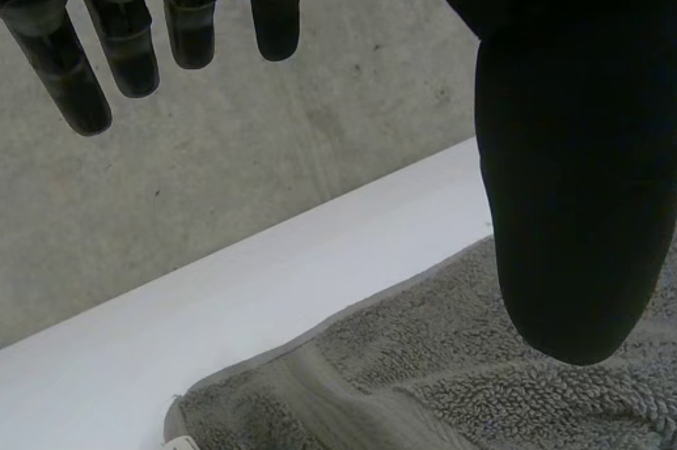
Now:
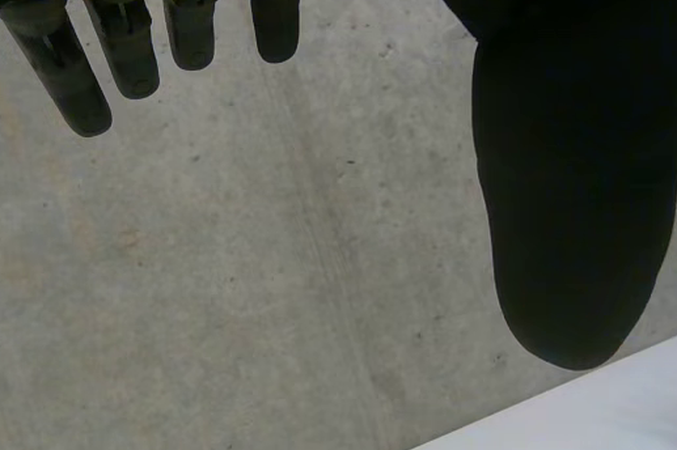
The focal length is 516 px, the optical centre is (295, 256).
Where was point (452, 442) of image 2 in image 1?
[394, 178]
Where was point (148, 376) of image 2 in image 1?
[52, 114]
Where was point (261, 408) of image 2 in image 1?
[188, 149]
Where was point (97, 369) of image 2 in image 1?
out of view
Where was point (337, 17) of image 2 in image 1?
out of view
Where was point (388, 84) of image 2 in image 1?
out of view
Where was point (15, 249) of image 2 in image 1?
out of view
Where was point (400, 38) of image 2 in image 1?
out of view
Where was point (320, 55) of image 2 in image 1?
out of view
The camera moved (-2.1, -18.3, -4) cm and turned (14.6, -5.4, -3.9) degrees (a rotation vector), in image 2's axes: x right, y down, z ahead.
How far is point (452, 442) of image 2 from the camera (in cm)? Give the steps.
In image 1: (394, 178)
Lens distortion: small
Without the rotation = (394, 178) rotated by (-14.6, 5.4, 3.9) degrees = (446, 319)
Shift in y = 319 - 442 = -123 px
Pixels from centre = 319 - 256 = 63 px
Depth = (focal length * move down - pixels from centre * move ahead) / shift = (516 * (-18.3) - 63 * (-4)) / (-123) = (-9442.8 - (-252)) / (-123) = -9190.8 / (-123) = 74.7 cm
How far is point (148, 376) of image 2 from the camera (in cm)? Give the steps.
In image 1: (52, 114)
Lens distortion: small
Without the rotation = (52, 114) rotated by (-14.6, 5.4, 3.9) degrees = (122, 238)
Shift in y = 238 - 376 = -138 px
Pixels from centre = 238 - 256 = -18 px
Depth = (focal length * move down - pixels from centre * move ahead) / shift = (516 * (-18.3) - (-18) * (-4)) / (-138) = (-9442.8 - 72) / (-138) = -9514.8 / (-138) = 68.9 cm
